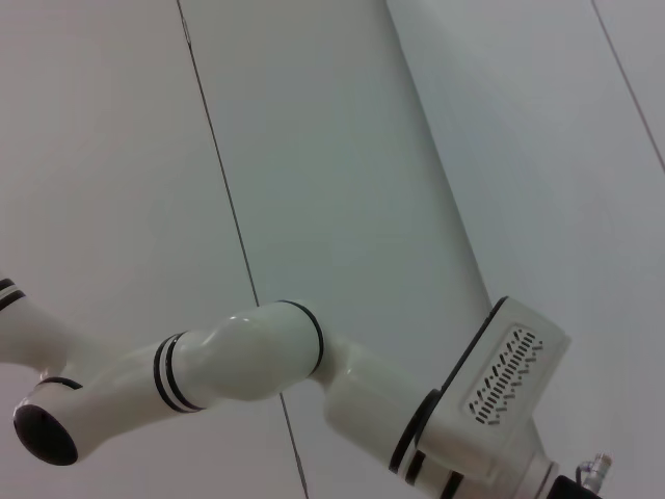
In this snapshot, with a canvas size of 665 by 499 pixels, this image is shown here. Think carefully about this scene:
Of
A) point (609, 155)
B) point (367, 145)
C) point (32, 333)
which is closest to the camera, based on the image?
point (32, 333)

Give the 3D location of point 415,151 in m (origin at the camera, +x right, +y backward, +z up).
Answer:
(0.134, -1.116, 0.177)

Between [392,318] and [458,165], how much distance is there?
11.02 inches

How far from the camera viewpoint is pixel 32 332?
1.750 ft

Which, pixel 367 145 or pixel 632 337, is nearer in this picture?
pixel 632 337

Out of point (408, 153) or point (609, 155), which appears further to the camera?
point (408, 153)

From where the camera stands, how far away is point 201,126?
104.8 centimetres

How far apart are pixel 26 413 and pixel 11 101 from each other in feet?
2.171

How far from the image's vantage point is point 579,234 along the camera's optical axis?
847 mm

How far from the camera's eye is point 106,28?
41.65 inches

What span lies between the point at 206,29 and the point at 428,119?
41.5 cm

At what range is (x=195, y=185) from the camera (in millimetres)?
1020

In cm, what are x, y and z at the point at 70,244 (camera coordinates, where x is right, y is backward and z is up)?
(-40.4, -95.2, 0.9)

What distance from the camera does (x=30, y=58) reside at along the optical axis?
1.017 metres

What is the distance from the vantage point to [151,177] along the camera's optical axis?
3.306 ft

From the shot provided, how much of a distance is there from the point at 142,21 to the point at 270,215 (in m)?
0.399

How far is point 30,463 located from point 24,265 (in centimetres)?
27.8

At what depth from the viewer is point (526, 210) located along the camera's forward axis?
93.0 cm

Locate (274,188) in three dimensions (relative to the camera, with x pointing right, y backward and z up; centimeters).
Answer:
(-10.8, -104.8, 10.4)

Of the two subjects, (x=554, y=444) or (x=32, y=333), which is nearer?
(x=32, y=333)

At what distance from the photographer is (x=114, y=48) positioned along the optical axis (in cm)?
105.2

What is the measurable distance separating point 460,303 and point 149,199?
53.6cm

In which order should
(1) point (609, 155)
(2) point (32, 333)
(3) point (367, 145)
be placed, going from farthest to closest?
(3) point (367, 145), (1) point (609, 155), (2) point (32, 333)
